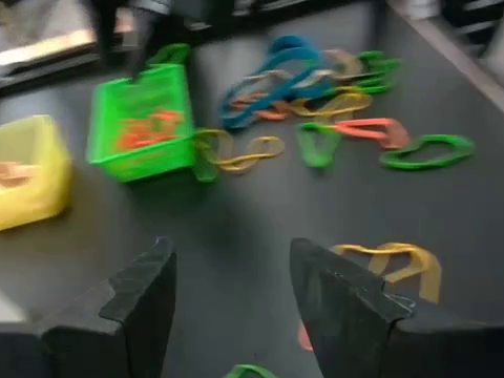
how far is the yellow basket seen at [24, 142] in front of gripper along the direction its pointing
35.7 cm

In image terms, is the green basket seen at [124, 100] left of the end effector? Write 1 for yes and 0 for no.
1

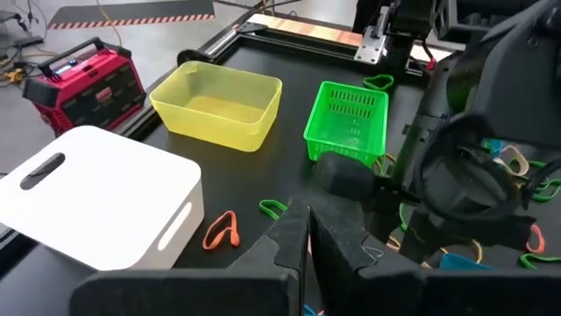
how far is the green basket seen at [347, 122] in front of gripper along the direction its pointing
39.9 cm

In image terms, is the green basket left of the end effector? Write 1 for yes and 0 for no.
0

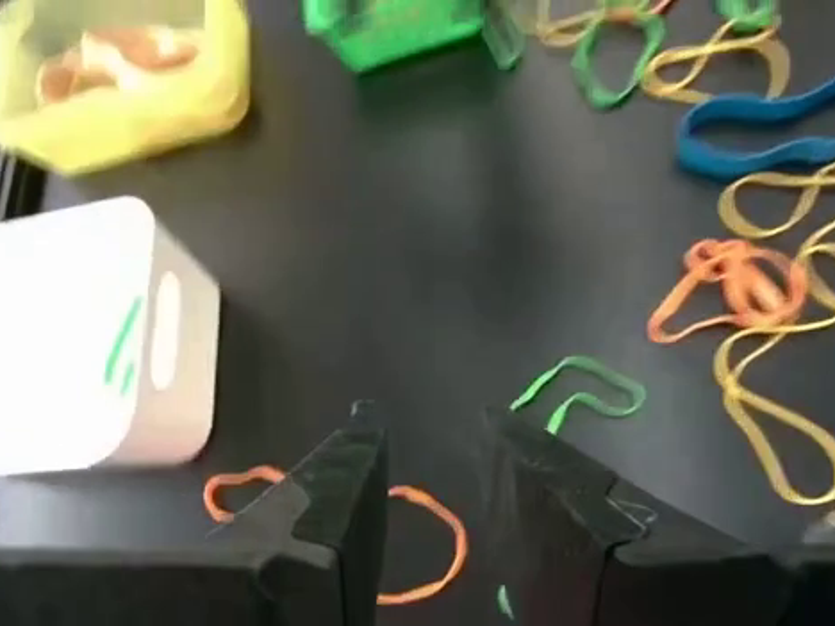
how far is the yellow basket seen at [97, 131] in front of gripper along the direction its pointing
32.8 cm

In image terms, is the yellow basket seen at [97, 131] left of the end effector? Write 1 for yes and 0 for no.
1

